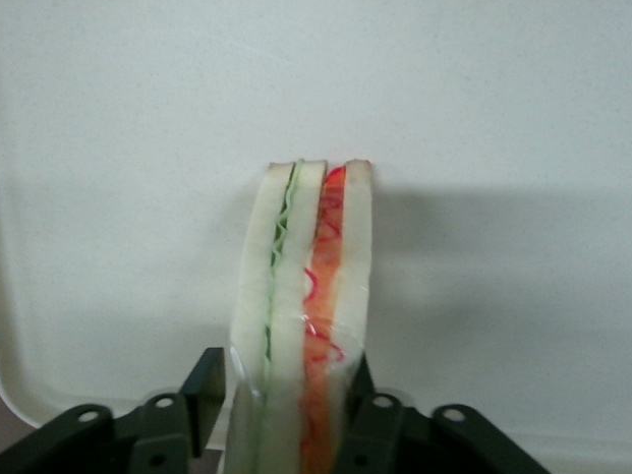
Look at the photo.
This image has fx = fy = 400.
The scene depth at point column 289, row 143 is 0.179 m.
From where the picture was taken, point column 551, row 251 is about 0.186 m away.
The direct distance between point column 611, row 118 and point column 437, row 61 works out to 0.079 m.
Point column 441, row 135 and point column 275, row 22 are 0.086 m apart.
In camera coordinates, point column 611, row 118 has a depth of 0.169 m.
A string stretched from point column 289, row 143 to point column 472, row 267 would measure 0.105 m.
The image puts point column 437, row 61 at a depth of 0.167 m.
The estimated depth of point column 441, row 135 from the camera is 0.174 m.
